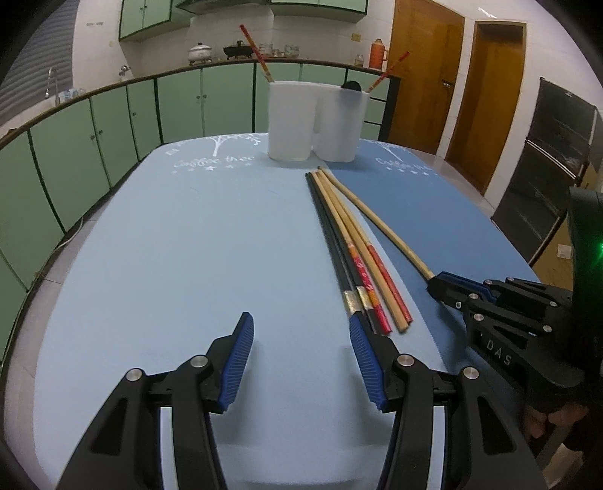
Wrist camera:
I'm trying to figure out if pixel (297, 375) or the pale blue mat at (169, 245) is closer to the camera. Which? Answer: pixel (297, 375)
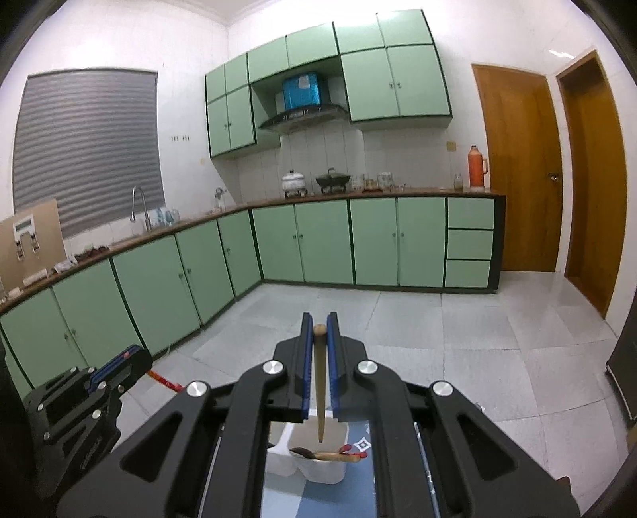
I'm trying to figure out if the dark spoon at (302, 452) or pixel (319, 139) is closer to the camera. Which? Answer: the dark spoon at (302, 452)
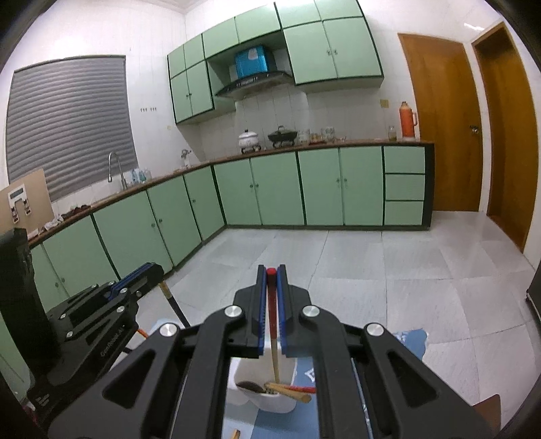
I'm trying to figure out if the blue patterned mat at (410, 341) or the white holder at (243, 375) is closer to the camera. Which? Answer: the white holder
